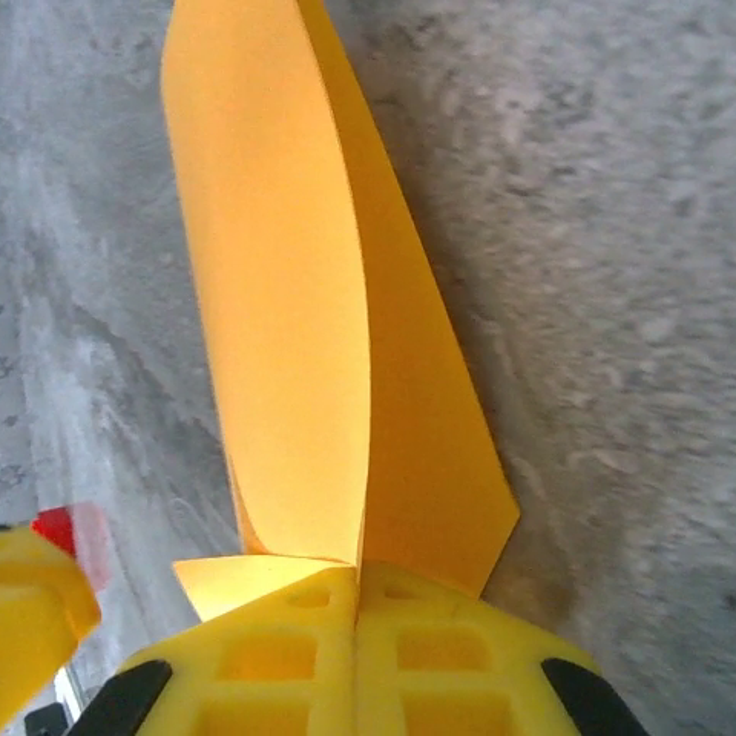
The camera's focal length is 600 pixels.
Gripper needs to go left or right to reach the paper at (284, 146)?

The answer is left.

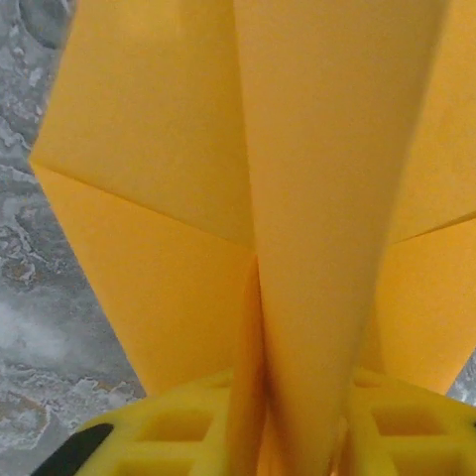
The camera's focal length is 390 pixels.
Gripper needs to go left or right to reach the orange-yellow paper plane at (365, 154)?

The answer is right.

